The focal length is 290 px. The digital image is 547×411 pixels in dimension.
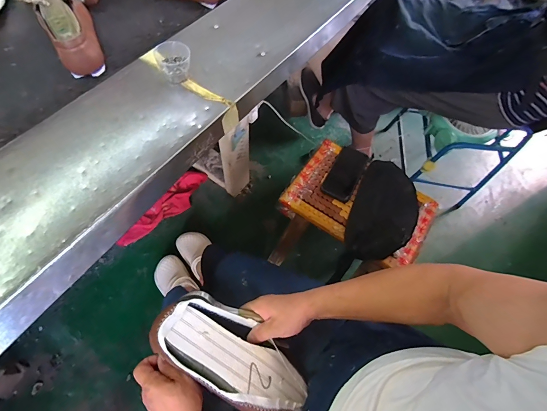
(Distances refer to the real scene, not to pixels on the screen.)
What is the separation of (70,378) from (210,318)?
0.81m

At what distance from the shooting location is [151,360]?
464mm

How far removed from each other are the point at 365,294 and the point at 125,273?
3.083ft

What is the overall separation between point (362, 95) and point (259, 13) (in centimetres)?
45.7

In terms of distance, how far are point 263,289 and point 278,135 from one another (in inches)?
39.78

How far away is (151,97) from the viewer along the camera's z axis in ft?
1.82

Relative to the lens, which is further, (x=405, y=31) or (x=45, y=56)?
(x=405, y=31)

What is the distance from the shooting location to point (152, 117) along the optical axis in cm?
53.0

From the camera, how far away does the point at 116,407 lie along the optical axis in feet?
2.94

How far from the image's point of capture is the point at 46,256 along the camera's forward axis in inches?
16.39

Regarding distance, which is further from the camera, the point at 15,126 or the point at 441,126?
the point at 441,126

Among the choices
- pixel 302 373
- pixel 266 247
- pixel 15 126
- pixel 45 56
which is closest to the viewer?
pixel 302 373

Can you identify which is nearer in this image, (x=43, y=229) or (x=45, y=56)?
(x=43, y=229)

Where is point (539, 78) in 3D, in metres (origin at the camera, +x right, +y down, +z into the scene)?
(0.654, -0.313, 0.726)

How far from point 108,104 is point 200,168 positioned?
2.181ft

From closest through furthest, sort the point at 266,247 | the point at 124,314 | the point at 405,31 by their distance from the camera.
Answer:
the point at 405,31 < the point at 124,314 < the point at 266,247

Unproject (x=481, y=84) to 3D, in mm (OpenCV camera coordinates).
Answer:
(553, -322, 784)

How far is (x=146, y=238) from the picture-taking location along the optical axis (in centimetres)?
115.0

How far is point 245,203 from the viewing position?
4.191 ft

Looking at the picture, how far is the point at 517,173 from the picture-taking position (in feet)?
4.83

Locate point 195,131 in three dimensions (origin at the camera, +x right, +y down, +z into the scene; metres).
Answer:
(-0.139, -0.131, 0.522)

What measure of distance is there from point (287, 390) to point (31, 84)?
2.457ft

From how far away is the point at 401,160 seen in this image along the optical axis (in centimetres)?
136.3
